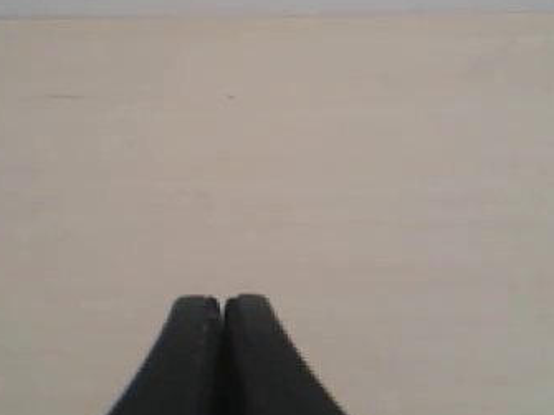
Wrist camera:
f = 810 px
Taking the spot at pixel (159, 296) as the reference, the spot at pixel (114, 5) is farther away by 27.7 cm.
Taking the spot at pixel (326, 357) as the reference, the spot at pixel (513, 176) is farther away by 13.7 cm.
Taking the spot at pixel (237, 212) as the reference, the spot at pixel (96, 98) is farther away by 10.0 cm.
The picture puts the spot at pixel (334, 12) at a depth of 70.7 cm.
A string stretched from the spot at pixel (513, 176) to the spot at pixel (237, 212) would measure 17.6 cm.
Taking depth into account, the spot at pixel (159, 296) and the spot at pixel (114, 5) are 36.0 cm apart.
